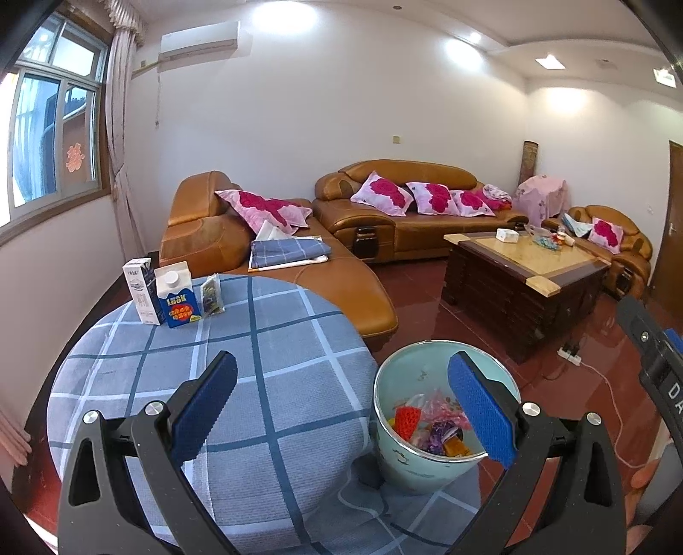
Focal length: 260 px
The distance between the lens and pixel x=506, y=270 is 3.6 feet.
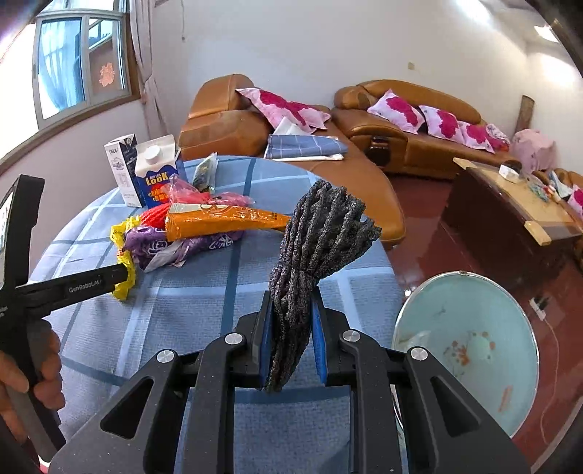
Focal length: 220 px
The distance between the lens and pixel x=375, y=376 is 0.2 feet.
